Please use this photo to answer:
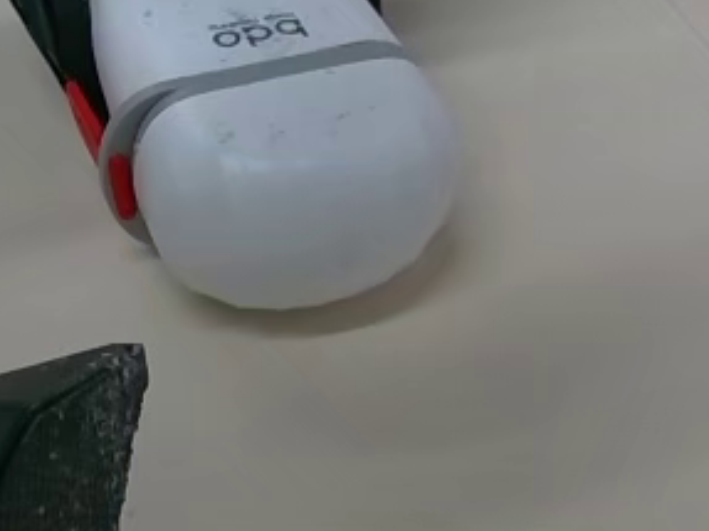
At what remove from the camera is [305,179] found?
0.185 metres

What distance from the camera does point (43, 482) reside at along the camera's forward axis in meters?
0.074

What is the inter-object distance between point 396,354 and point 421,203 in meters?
0.032

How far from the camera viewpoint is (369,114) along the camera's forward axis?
19.3 centimetres

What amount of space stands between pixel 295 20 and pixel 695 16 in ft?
0.460

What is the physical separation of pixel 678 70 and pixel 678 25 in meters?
0.025

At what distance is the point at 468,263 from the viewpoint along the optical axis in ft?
0.674

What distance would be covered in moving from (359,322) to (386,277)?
0.011 m

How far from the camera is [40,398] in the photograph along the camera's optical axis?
0.077 meters

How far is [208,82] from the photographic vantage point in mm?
192

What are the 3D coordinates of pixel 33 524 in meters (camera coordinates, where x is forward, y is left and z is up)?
(0.072, 0.024, -0.019)

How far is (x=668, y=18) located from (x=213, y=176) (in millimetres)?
166

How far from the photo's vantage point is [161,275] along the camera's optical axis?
7.92 inches

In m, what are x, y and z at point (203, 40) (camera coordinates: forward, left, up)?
(0.202, 0.031, 0.046)

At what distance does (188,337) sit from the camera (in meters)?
0.189

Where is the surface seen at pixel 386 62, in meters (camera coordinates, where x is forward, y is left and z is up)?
(0.204, -0.007, 0.042)

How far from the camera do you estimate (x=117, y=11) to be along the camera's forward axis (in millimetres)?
216
